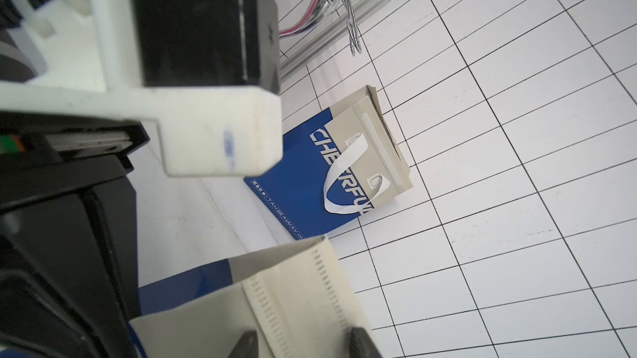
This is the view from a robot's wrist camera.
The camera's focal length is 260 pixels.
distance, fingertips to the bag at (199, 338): 4.0 cm
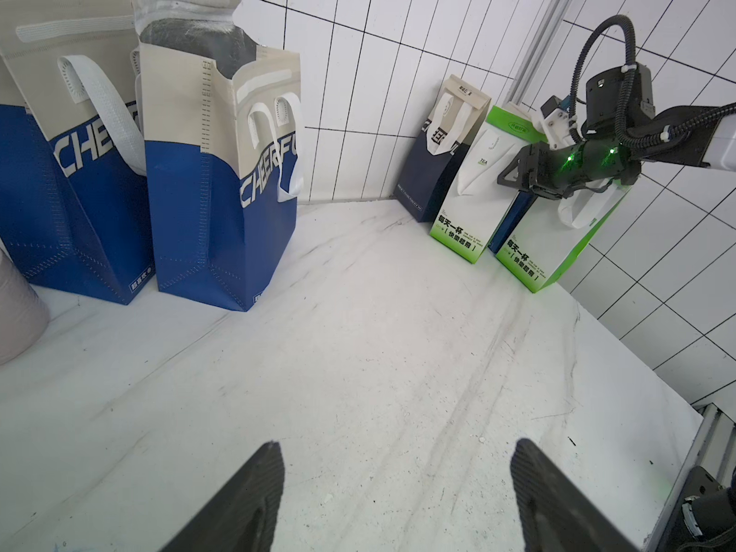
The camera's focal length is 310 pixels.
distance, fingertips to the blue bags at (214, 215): 33.0 cm
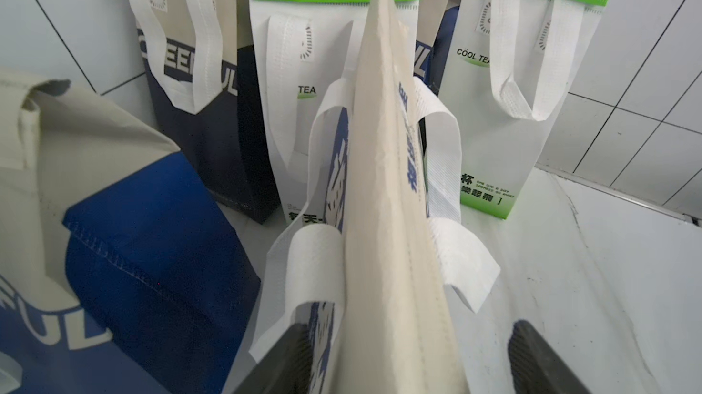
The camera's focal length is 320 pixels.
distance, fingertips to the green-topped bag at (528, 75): 25.7 cm
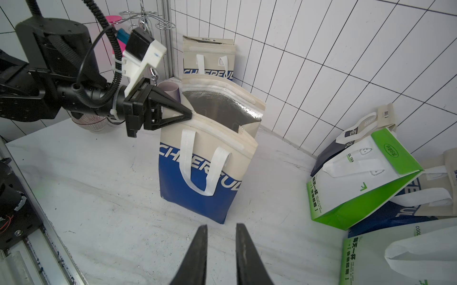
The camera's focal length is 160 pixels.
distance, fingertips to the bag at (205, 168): 23.5 cm
